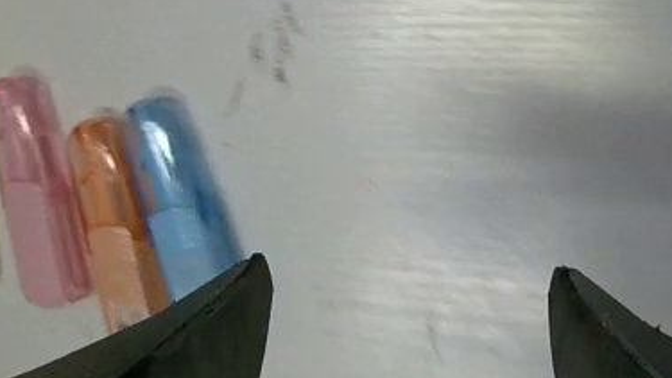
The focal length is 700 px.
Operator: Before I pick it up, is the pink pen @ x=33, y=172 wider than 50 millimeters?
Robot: No
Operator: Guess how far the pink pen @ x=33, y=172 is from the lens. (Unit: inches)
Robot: ~9.9 inches
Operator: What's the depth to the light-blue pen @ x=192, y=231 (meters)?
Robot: ~0.237 meters
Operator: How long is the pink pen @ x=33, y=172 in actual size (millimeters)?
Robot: ~85 millimeters
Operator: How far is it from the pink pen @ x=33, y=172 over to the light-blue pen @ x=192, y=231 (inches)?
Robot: ~2.7 inches
